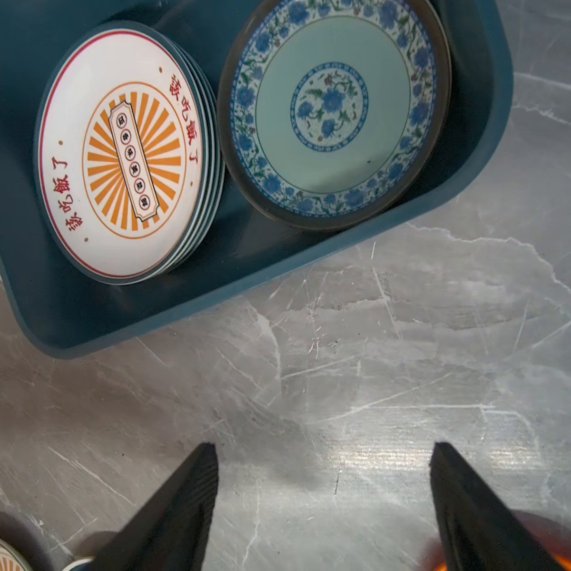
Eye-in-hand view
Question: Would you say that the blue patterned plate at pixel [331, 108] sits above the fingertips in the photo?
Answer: Yes.

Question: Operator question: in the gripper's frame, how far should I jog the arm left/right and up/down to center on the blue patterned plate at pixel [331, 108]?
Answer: Right 0.9 cm / up 8.5 cm.

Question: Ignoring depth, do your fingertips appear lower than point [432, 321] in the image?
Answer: Yes.

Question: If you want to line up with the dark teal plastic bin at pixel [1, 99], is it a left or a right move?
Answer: Left.

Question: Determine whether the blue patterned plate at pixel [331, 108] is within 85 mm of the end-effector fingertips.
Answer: No.

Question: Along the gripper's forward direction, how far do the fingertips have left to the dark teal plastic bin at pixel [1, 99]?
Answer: Approximately 23.8 cm.

